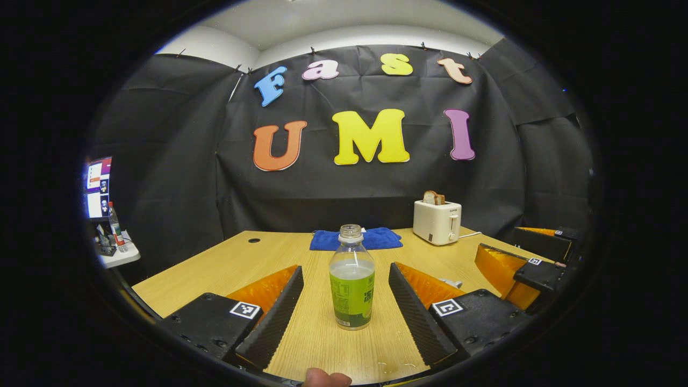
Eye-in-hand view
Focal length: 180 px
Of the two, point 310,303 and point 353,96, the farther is point 353,96.
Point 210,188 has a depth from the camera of 70 centimetres.
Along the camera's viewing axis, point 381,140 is 71 centimetres out.
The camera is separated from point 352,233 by 18 centimetres.
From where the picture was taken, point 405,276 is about 12 centimetres away.
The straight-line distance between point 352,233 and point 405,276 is 8 centimetres.
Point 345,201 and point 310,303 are 51 centimetres apart.
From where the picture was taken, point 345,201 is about 73 centimetres away.
